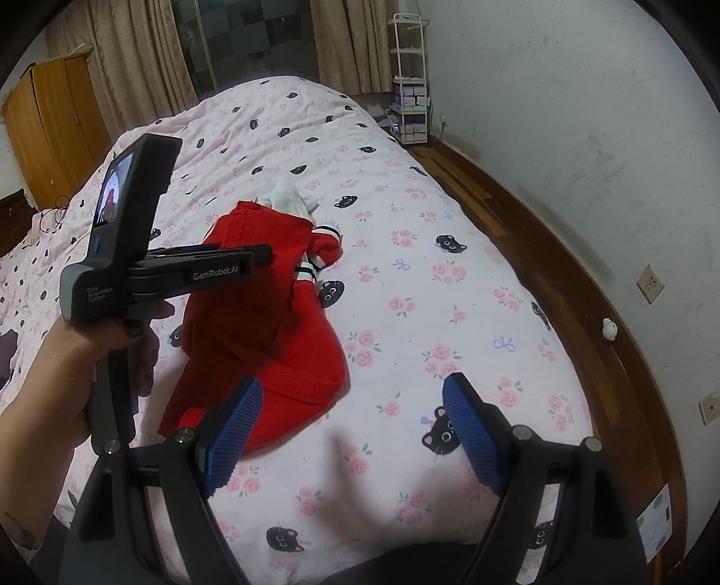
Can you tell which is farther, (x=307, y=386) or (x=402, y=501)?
(x=307, y=386)

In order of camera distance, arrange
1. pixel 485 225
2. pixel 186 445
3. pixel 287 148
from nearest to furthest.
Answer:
1. pixel 186 445
2. pixel 287 148
3. pixel 485 225

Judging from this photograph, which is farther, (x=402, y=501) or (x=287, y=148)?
(x=287, y=148)

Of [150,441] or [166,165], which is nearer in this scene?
[166,165]

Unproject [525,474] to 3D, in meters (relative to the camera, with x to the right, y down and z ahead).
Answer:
(0.046, 0.046, 0.054)

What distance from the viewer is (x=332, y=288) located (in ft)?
0.844

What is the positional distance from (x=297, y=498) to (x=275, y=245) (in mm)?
214

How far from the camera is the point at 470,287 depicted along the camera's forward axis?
226 mm

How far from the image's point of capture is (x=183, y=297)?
0.971ft

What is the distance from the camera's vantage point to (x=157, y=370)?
0.229 m

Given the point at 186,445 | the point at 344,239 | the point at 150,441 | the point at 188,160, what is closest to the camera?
the point at 186,445

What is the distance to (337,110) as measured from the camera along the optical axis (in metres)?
0.640

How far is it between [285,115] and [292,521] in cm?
80.2

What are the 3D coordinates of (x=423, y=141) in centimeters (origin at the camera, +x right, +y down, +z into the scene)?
(48.9, -111.9, 164.2)

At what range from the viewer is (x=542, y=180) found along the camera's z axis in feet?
2.575

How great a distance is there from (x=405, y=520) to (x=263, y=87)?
0.972 m

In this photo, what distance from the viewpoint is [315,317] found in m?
0.224

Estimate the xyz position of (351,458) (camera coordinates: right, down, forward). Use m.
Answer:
(-0.001, 0.102, 0.166)

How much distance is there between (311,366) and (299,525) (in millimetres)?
120

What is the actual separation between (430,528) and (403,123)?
1975 mm

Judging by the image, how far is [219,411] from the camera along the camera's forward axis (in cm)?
8.4

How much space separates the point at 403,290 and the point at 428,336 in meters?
0.050

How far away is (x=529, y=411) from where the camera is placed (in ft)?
0.507
